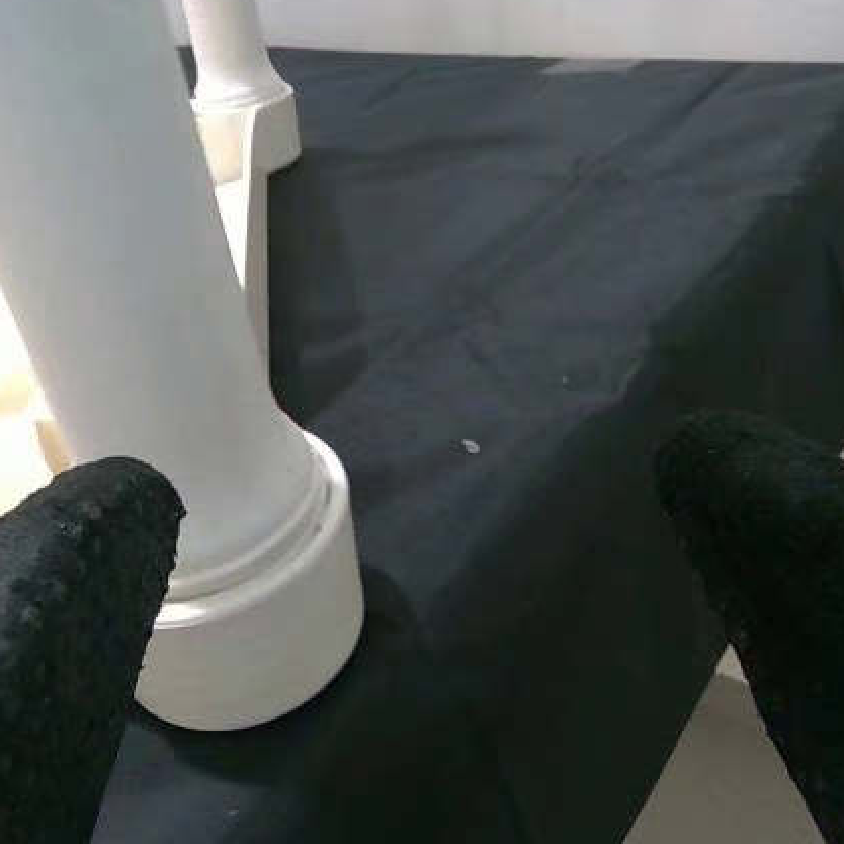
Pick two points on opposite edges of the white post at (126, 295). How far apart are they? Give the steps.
Real span ~ 3.7 cm
Edge pixels: (23, 334), (228, 257)
Apparent span = sqrt((228 - 23)**2 + (334 - 257)**2) = 219 px
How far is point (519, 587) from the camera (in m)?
0.204
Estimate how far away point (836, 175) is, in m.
0.363
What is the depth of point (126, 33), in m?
0.127
